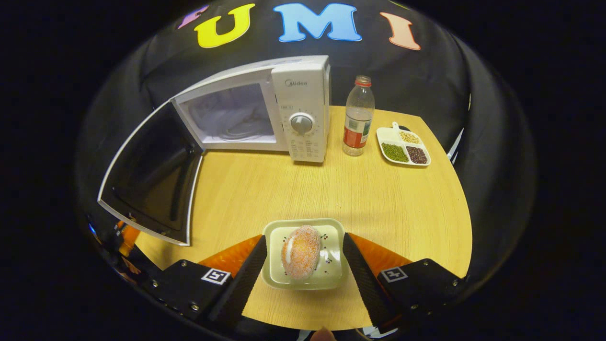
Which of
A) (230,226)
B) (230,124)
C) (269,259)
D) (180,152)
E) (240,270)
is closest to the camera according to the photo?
(240,270)

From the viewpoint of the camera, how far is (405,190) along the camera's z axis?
0.290 metres

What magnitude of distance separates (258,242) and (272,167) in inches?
10.52

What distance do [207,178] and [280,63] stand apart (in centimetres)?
37.1

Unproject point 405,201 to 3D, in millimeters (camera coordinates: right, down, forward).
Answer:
(221, 75, 272)

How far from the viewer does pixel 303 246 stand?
0.666 ft

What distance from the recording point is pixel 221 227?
10.98 inches

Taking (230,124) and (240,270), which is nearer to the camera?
(240,270)

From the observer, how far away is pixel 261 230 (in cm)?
27.1

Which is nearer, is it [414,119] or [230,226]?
[230,226]

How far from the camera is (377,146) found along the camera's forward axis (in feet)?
1.278

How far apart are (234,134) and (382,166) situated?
416mm

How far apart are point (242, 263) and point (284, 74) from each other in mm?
263

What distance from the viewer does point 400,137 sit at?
380 mm

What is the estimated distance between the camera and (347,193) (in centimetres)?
31.0

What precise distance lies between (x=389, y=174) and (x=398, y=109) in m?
0.428

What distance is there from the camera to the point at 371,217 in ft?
0.873

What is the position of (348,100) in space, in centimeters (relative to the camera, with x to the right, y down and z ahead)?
(9.3, -16.5, 27.7)

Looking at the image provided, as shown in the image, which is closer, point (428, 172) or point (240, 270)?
point (240, 270)

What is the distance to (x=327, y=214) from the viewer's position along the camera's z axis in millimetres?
283

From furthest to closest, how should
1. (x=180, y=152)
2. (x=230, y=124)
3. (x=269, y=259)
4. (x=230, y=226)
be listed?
(x=230, y=124), (x=180, y=152), (x=230, y=226), (x=269, y=259)

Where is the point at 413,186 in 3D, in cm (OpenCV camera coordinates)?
(25.9, 4.1, 29.1)

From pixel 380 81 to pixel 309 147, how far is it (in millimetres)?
472
